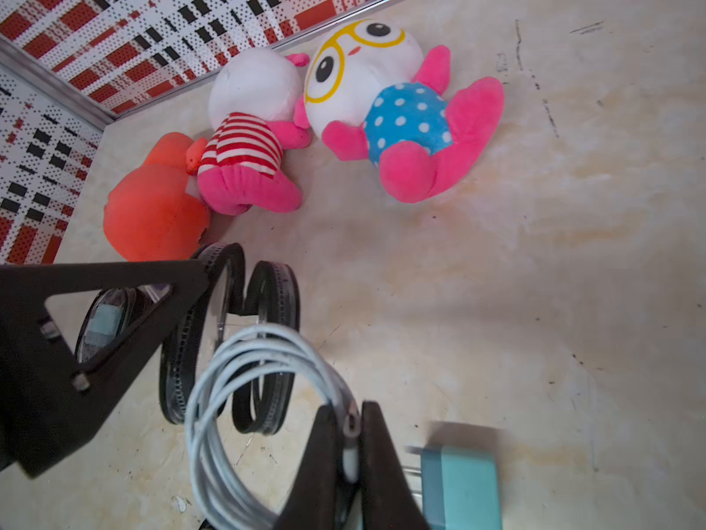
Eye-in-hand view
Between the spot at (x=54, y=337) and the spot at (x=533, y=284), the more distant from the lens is the spot at (x=533, y=284).
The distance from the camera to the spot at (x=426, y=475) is 19.3 centimeters.
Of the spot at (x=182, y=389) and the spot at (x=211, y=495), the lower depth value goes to the spot at (x=211, y=495).
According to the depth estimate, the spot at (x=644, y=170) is 22.7 centimeters from the camera.
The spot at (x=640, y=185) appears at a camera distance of 22.4 centimeters.
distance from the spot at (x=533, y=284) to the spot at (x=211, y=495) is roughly 23.5 centimeters
